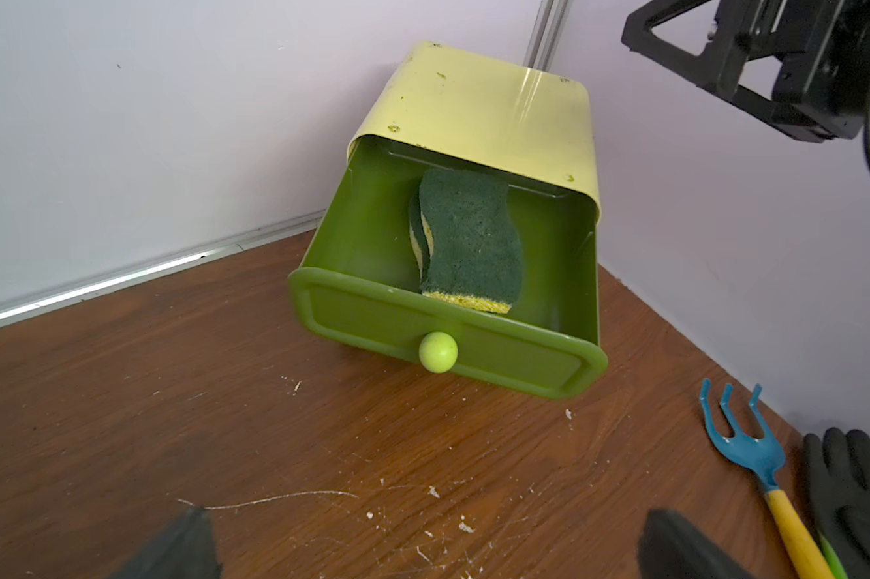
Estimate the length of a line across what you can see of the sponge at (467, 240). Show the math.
Real size: about 8.3 cm
Edge pixels: (411, 240), (521, 240)
Apparent size = 521 - 411 = 110 px
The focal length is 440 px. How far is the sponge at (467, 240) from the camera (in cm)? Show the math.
Distance = focal length * real size / apparent size = 440 * 8.3 / 110 = 33.2 cm
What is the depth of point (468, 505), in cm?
37.9
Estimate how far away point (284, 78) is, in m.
0.477
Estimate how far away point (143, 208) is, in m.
0.471
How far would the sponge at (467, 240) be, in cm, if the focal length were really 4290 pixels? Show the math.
Distance = focal length * real size / apparent size = 4290 * 8.3 / 110 = 323.7 cm
